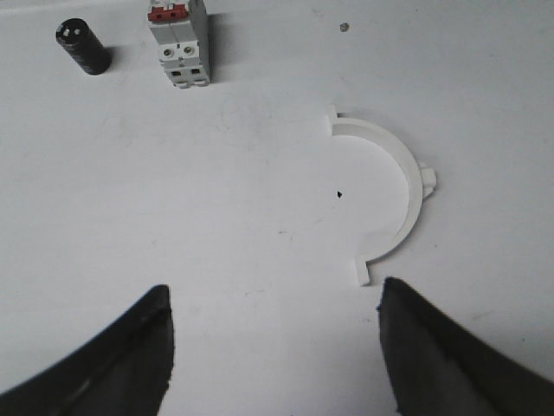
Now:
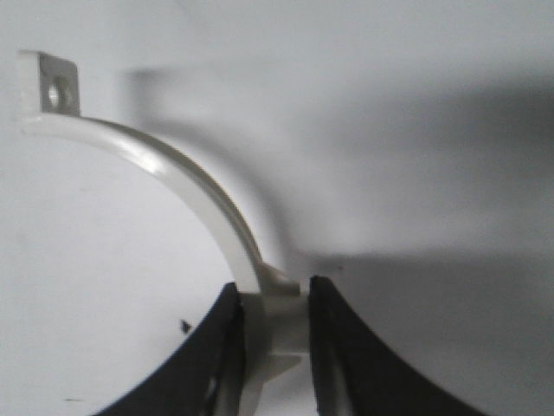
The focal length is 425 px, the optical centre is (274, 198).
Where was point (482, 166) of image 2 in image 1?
[451, 126]
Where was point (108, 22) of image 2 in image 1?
[303, 81]
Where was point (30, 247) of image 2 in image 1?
[263, 164]
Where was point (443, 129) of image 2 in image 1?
[435, 114]
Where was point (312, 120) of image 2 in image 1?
[385, 112]
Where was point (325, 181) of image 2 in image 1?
[392, 132]
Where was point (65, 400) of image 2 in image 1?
[275, 231]
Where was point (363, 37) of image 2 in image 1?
[402, 85]
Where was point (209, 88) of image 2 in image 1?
[344, 102]
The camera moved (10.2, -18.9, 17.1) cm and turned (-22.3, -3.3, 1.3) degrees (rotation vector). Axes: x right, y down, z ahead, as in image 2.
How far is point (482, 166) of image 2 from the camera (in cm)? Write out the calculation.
Same point in image 1: (451, 126)
Lens distortion: small
Corrected for the turn = (451, 126) rotated by (22.3, 3.3, -1.3) degrees = (509, -78)
Disparity in y = -78 − 166 = -244 px
Pixels from centre = -78 − 198 = -276 px
Depth = (focal length × move down − pixels from centre × move ahead) / disparity = (425 × (-18.9) − (-276) × 17.1) / (-244) = (-8032.5 − (-4719.6)) / (-244) = -3312.9 / (-244) = 13.6 cm
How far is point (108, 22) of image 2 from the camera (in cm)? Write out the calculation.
Same point in image 1: (303, 81)
Lens distortion: small
Corrected for the turn = (303, 81) rotated by (22.3, 3.3, -1.3) degrees = (332, -133)
Disparity in x = 332 − 108 = 224 px
Pixels from centre = 332 − 274 = 58 px
Depth = (focal length × move right − pixels from centre × move ahead) / disparity = (425 × 10.2 − 58 × 17.1) / 224 = (4335 − 991.8) / 224 = 3343.2 / 224 = 14.9 cm
